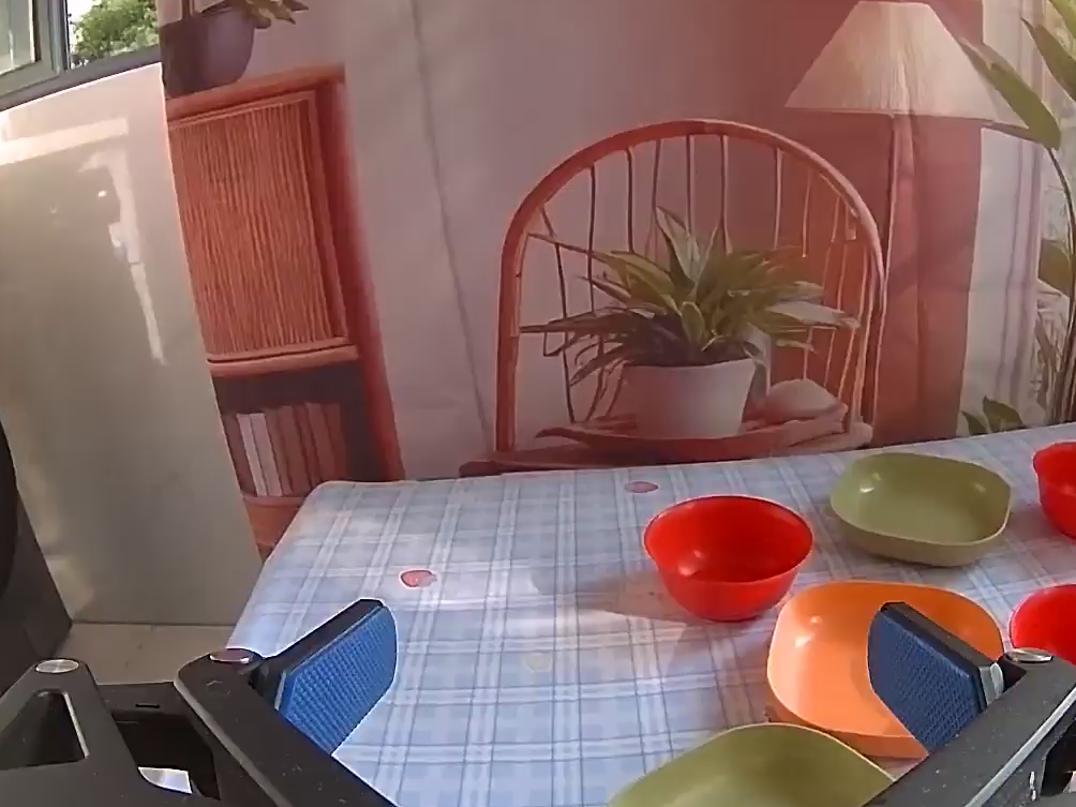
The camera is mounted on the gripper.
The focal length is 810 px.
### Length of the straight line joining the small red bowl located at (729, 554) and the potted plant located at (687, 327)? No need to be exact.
0.29 m

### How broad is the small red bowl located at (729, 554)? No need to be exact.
0.10 m

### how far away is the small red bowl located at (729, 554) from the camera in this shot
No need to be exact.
0.57 m

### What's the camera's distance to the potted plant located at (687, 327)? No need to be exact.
0.78 m

